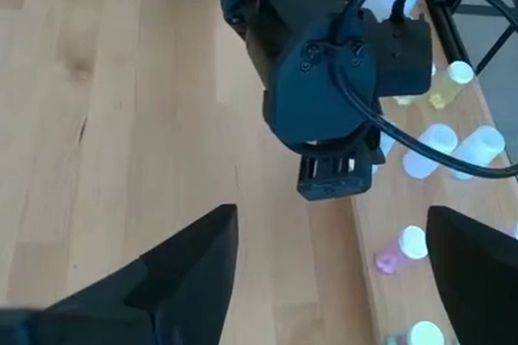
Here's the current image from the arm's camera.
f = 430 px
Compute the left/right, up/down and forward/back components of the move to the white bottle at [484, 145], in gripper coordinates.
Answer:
Move the gripper 179 mm right, 83 mm down and 303 mm forward.
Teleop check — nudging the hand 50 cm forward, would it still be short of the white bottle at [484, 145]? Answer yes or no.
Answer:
no
